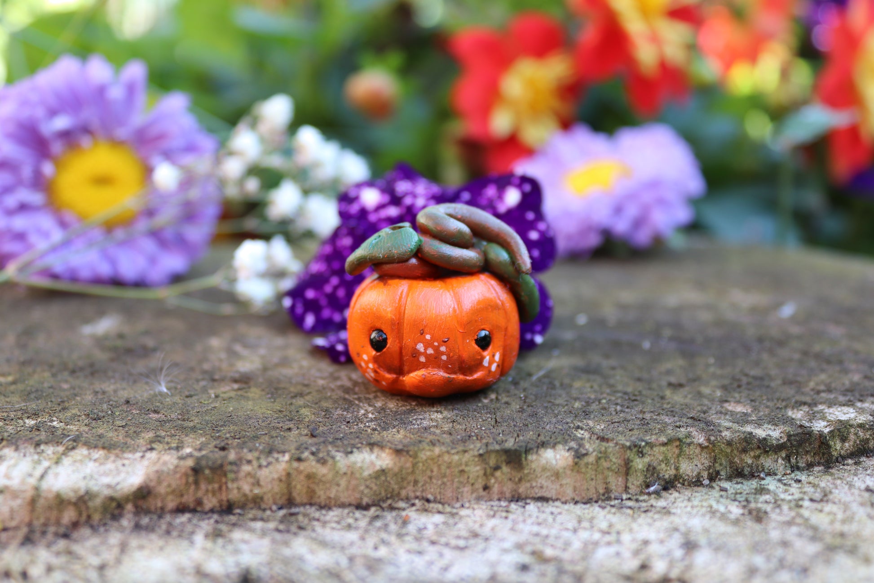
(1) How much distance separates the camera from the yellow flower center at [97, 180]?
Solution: Approximately 20.7 cm.
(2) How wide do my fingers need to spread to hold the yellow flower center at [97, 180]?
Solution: Best guess: 1.9 cm.
